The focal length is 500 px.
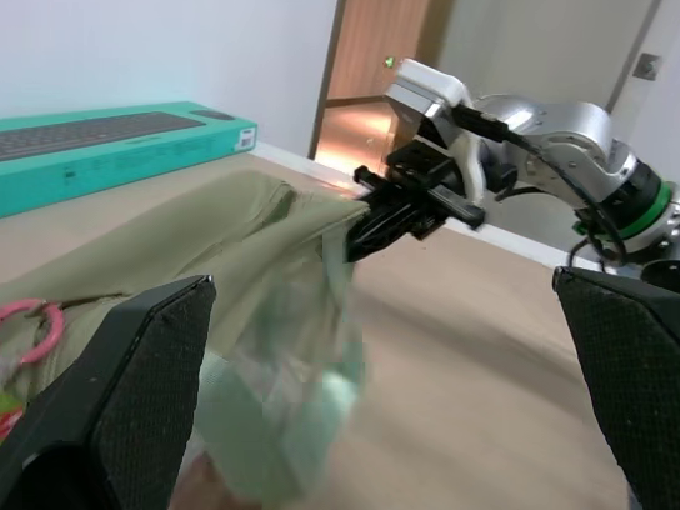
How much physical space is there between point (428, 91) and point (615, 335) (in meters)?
0.26

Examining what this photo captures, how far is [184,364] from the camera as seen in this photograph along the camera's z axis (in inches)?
3.28

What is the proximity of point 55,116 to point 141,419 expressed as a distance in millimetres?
710

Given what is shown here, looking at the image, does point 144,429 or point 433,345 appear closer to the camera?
point 144,429

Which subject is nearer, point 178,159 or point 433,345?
point 433,345

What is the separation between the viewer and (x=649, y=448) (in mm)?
70

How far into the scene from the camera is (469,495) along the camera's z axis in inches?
11.61

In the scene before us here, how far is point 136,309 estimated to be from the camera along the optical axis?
7.8 centimetres

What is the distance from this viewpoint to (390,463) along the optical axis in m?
0.30

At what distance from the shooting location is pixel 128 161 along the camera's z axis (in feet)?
2.00

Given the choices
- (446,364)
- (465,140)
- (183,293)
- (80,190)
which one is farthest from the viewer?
(80,190)

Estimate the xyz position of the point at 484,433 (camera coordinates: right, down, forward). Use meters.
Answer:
(0.103, 0.127, 0.347)

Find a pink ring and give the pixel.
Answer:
(18, 331)

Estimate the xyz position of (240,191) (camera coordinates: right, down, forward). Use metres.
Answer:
(-0.057, -0.037, 0.285)

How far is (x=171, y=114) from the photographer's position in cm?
78.1

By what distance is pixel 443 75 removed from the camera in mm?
308

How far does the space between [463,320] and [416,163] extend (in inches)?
8.08

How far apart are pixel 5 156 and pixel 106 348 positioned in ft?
1.79
